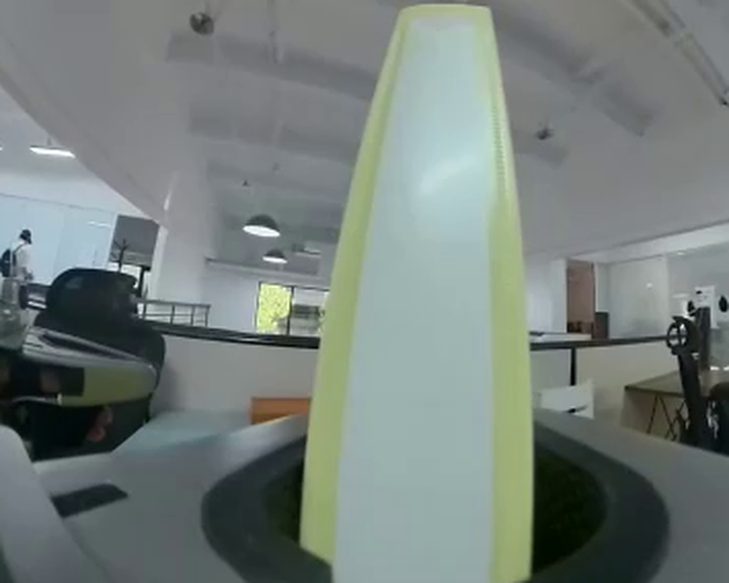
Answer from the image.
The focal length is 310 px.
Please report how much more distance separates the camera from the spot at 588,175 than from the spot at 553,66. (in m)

1.18m

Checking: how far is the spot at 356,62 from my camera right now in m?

2.84m

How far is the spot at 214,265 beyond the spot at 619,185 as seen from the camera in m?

3.84m

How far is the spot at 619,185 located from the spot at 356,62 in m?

3.50m

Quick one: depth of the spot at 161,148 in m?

3.89m

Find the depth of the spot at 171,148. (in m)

4.13m

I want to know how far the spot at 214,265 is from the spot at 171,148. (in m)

2.98m

